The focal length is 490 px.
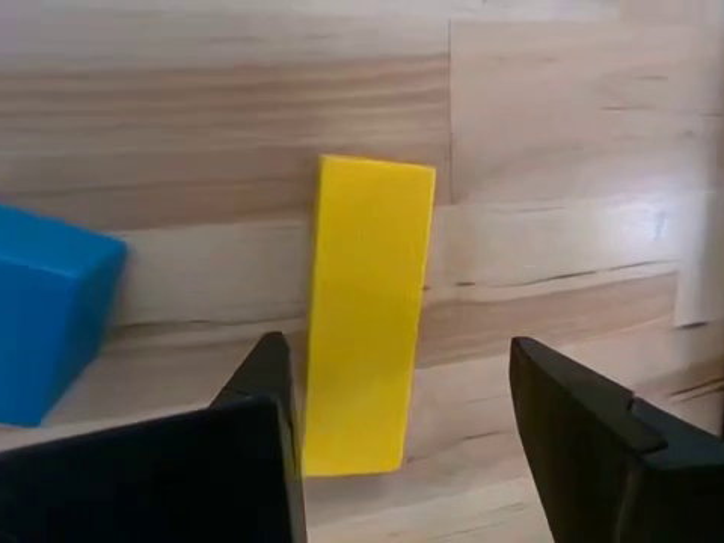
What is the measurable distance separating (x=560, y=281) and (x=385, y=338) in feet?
0.196

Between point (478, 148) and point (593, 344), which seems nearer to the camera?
point (478, 148)

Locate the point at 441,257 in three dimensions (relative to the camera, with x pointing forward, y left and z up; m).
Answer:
(0.131, -0.022, 0.004)

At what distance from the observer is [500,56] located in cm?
12.1

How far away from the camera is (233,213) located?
0.391 feet

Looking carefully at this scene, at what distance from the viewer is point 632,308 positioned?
14.7cm

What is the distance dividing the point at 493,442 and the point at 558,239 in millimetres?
66

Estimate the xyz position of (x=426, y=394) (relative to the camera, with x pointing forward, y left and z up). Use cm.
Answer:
(14.0, -1.9, -3.6)

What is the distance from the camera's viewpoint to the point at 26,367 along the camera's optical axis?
0.090 m

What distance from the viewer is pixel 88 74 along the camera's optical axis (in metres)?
0.107

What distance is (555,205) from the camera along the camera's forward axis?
134 millimetres

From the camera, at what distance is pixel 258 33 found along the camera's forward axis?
0.111 metres

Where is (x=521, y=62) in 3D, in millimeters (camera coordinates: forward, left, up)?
(123, -41, 54)

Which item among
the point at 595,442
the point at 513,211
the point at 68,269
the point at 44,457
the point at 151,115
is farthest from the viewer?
the point at 513,211

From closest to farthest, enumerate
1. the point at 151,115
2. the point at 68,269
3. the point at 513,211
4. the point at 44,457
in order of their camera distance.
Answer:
the point at 44,457
the point at 68,269
the point at 151,115
the point at 513,211

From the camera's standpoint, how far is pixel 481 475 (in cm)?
15.1

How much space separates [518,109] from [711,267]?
3.45 inches

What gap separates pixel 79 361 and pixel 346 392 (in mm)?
56

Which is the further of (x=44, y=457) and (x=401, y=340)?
(x=401, y=340)

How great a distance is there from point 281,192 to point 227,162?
1.4 centimetres

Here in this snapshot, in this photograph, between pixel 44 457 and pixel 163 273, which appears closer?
pixel 44 457

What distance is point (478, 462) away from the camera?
0.150 meters

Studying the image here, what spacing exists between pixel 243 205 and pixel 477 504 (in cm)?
11.6
